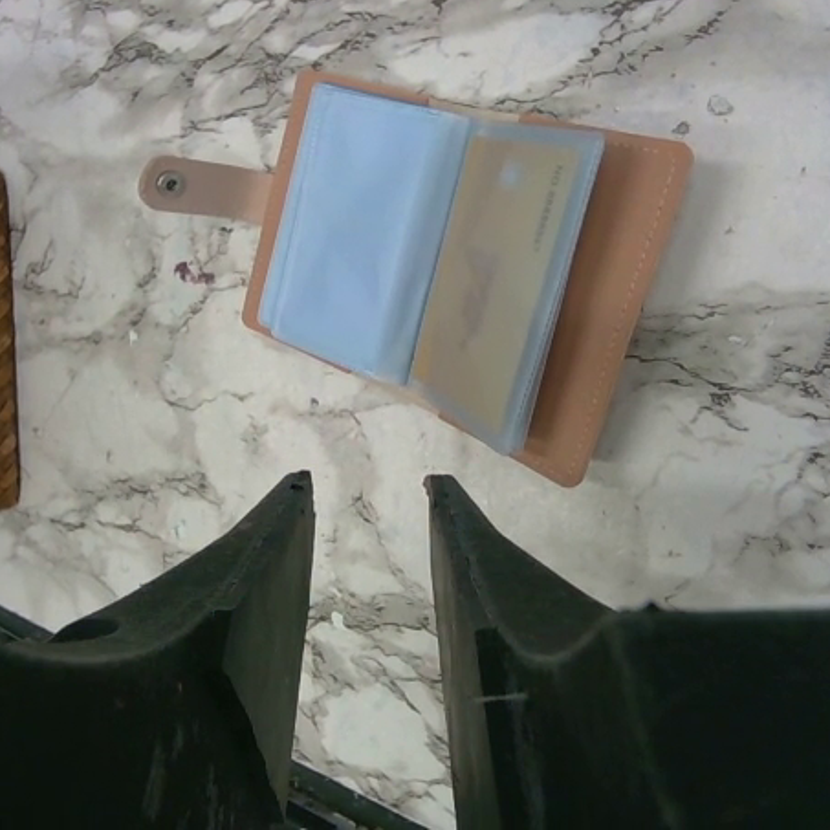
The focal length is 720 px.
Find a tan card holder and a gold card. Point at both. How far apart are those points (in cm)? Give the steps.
Tan card holder: at (638, 189), depth: about 19.5 cm
Gold card: at (512, 196), depth: about 21.8 cm
Difference across the image: about 3.1 cm
Depth difference = 21.8 - 19.5 = 2.3 cm
Total distance = sqrt(difference across the image^2 + depth difference^2) = sqrt(3.1^2 + 2.3^2) = 3.9 cm
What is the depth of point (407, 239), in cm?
25.1
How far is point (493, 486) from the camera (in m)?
0.26
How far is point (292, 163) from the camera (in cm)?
28.1
